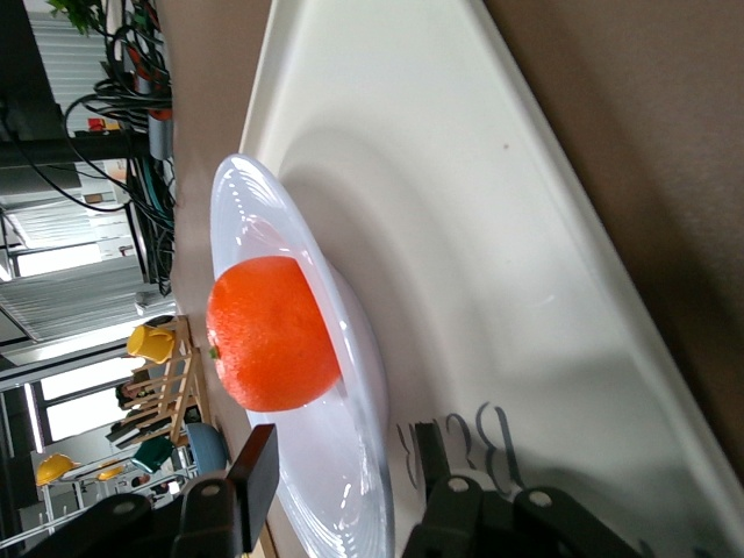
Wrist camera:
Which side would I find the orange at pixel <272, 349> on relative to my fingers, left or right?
left
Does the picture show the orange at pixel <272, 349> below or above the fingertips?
above
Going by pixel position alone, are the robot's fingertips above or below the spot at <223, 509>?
above
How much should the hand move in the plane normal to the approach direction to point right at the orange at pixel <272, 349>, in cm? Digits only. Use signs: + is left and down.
(3.1, -2.9)
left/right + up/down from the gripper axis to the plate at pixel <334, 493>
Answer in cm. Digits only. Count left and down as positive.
(1.1, 6.7)
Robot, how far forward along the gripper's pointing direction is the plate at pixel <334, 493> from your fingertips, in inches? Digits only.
3.0
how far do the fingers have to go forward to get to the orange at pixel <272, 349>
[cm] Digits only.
2.4
